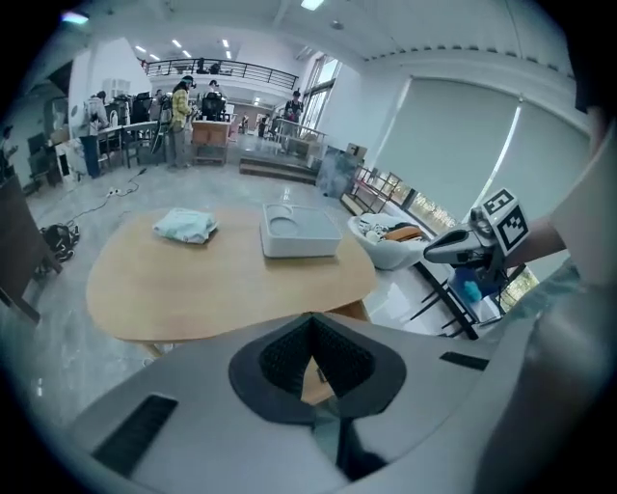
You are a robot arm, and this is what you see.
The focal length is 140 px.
(1) Identify whichever of the point at [193, 322] and the point at [315, 266] lies farther from the camera.
Solution: Probably the point at [315, 266].
(2) Which one's nearer, the point at [374, 119] or the point at [194, 318]?
Solution: The point at [194, 318] is nearer.
(3) what depth is the point at [378, 221] at
A rough figure will do.
Solution: Estimated at 171 cm.
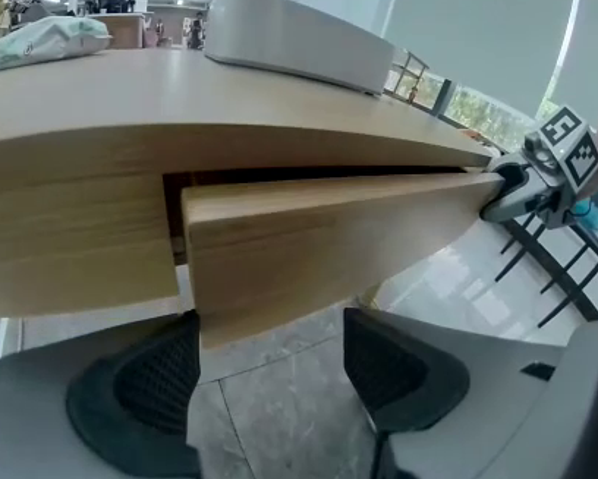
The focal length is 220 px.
(4) Identify whichever of the point at [280, 10] and the point at [214, 54] lies farther from the camera.
Solution: Probably the point at [214, 54].
(5) Which one's nearer, the point at [131, 295] or the point at [334, 3]?
Solution: The point at [131, 295] is nearer.
(6) what depth is the point at [400, 150] at
A rough figure will do.
Solution: Estimated at 11 cm.
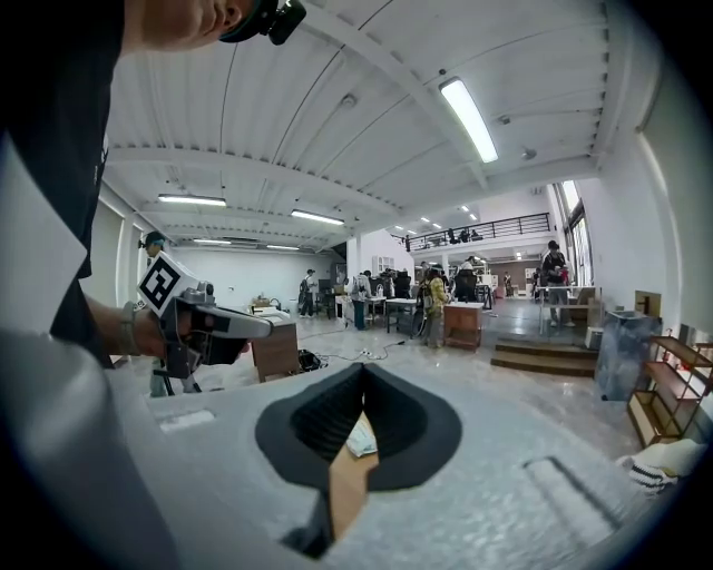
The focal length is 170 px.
(7) Identify whichever of the point at [245, 233] and the point at [265, 190] lies farther from the camera.
Solution: Probably the point at [245, 233].
(8) Which one's nearer, the point at [349, 301] or the point at [303, 302]?
Solution: The point at [349, 301] is nearer.
(9) what depth is the point at [476, 381] at
A rough figure will do.
Solution: Estimated at 160 cm.
